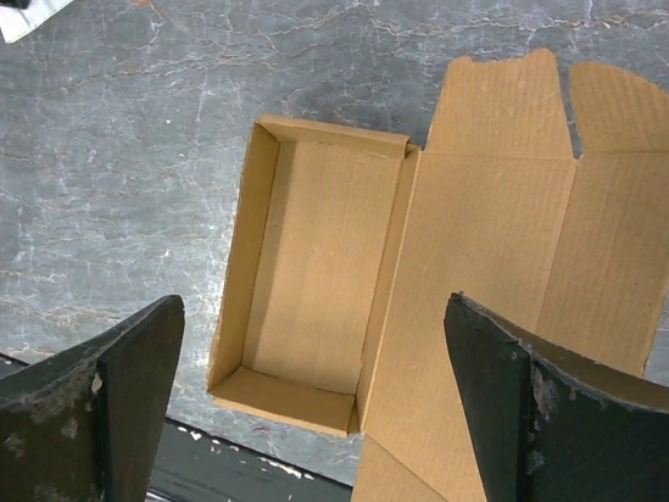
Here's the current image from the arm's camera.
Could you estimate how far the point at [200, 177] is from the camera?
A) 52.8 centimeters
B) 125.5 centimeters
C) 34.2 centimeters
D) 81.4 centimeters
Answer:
C
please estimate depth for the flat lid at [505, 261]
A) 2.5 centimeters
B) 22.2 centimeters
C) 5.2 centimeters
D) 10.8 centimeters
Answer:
B
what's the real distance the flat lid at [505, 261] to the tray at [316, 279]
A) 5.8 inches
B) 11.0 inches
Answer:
A
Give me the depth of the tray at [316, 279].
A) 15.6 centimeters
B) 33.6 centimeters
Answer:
B
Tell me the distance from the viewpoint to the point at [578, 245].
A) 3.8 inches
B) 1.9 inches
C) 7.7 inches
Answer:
C
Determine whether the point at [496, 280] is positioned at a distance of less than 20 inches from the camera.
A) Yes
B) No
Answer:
A
